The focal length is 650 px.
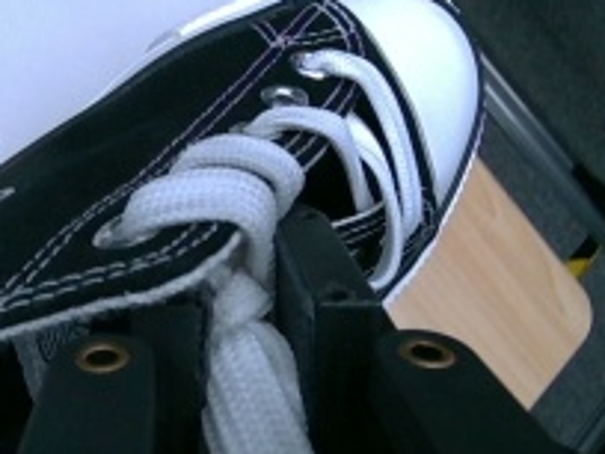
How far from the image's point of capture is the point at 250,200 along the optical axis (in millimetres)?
93

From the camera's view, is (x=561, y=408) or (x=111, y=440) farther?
(x=561, y=408)

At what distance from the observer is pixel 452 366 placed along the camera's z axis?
0.236ft

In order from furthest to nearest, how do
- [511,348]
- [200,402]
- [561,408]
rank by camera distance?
[561,408] → [511,348] → [200,402]

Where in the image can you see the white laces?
[244, 351]

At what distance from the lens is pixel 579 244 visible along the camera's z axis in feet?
4.71

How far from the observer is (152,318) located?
78 mm

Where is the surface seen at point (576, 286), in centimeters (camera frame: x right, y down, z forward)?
(19.3, 4.2, 51.7)

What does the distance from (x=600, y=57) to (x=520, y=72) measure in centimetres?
23.5

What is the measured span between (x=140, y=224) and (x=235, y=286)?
0.053 ft

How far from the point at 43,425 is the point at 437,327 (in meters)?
0.42

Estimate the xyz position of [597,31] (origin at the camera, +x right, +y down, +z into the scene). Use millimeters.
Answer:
(652, -447, 1600)

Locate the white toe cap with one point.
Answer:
[422,40]

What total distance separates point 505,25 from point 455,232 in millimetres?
1147

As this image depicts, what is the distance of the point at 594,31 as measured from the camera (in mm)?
1595

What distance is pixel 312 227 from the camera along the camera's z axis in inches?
3.85

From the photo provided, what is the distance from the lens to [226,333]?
3.37 inches

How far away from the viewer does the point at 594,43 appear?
158.7 cm

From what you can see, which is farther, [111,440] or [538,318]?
[538,318]
